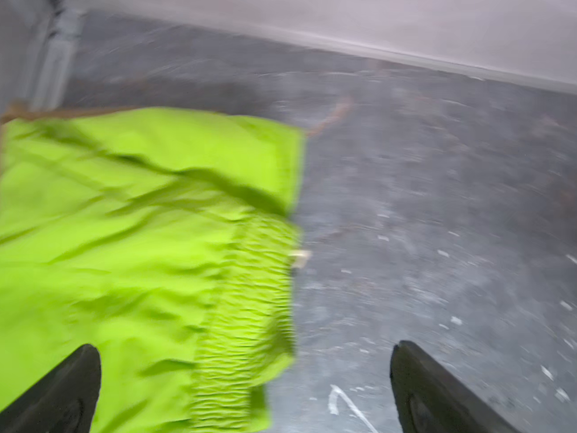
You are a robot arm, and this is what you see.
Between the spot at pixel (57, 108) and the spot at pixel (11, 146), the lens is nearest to the spot at pixel (11, 146).
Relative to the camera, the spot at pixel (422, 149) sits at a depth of 395 millimetres.
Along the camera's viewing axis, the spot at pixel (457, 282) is 379 millimetres out.
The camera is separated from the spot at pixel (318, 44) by 386 millimetres.
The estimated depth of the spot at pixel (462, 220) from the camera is 392 millimetres.
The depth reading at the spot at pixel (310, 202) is 354 millimetres.
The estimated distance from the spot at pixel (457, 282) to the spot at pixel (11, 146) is 462 millimetres.
